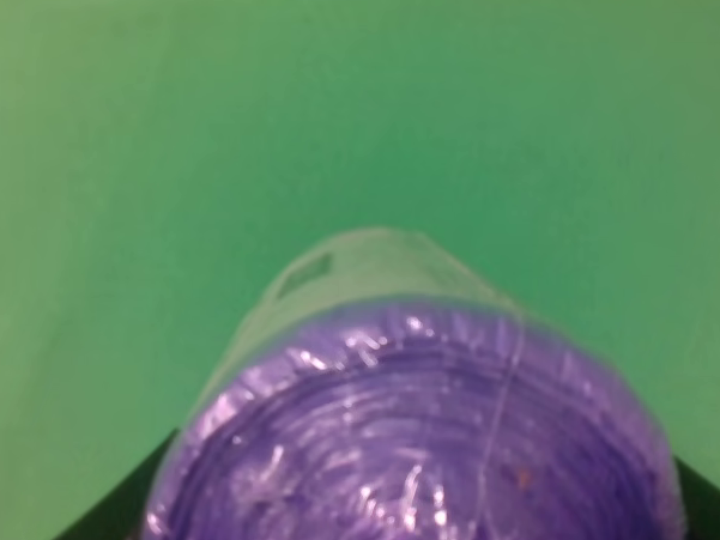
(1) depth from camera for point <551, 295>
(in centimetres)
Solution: About 22.5 cm.
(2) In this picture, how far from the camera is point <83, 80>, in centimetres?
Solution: About 22.9 cm.
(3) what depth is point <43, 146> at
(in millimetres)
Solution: About 230 mm.
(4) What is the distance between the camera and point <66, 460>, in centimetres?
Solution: About 22.9 cm.
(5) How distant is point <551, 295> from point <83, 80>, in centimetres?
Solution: About 16.1 cm.
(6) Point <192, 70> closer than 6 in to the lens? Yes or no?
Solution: No.
